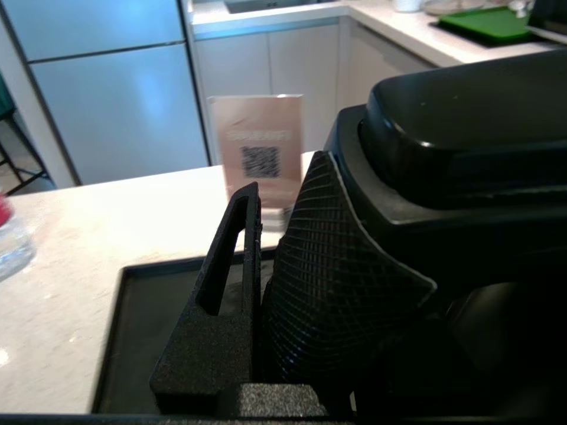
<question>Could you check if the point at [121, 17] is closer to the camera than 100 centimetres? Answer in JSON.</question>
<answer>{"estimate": false}</answer>
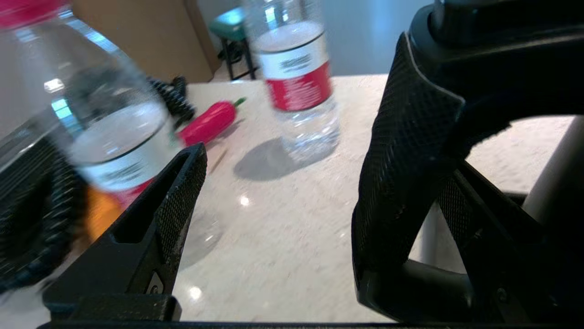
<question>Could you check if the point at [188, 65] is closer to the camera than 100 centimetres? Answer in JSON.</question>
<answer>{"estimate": false}</answer>
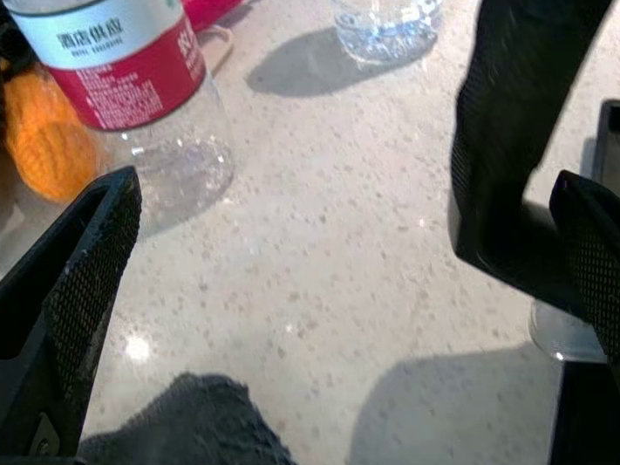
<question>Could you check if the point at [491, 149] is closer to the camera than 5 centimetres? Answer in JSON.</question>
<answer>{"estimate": false}</answer>
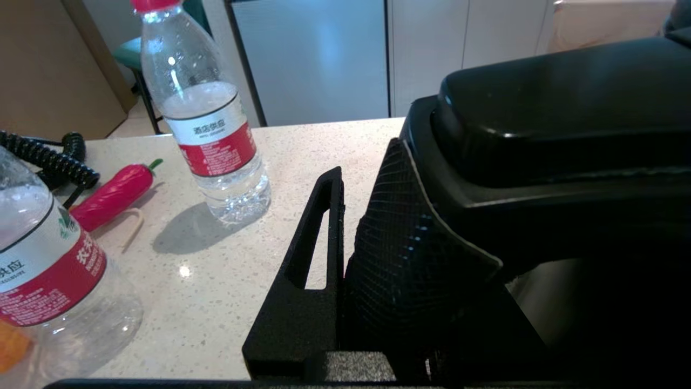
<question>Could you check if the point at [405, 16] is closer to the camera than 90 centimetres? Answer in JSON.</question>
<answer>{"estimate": false}</answer>
